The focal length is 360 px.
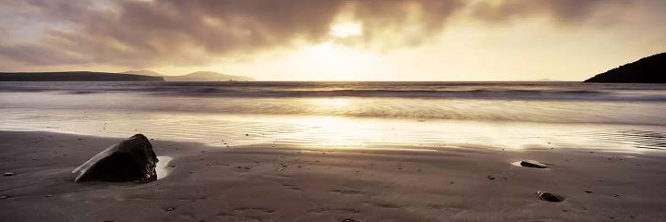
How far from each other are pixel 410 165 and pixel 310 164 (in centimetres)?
164

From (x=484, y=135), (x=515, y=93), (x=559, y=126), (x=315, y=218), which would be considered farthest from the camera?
(x=515, y=93)

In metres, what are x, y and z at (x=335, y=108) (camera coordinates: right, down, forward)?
(0.16, -0.13, 20.37)

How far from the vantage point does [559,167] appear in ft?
18.5

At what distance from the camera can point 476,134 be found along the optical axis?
965 cm

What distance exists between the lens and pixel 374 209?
3702 millimetres

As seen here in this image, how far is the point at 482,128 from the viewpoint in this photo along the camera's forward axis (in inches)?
438

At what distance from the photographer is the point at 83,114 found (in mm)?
16386

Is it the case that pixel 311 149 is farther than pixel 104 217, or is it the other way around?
pixel 311 149

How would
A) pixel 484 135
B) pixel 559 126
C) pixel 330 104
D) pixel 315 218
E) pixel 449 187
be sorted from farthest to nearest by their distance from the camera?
pixel 330 104 > pixel 559 126 > pixel 484 135 > pixel 449 187 > pixel 315 218

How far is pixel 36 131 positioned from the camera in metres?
10.1

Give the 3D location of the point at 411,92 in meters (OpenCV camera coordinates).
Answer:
(9.25, -2.12, 41.91)

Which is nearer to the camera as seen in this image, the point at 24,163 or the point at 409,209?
the point at 409,209

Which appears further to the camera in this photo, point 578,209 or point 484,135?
point 484,135

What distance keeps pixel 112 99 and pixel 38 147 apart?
2507 centimetres

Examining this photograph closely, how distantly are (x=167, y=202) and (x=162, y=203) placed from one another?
0.18 feet

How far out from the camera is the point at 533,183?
469cm

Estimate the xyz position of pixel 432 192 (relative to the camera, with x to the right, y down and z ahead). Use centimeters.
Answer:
(121, 99, 430)

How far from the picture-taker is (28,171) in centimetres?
537

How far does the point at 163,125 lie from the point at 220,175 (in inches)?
318

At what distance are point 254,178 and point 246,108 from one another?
15396 mm

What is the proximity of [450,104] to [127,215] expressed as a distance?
2225cm

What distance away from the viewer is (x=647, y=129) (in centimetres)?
1062
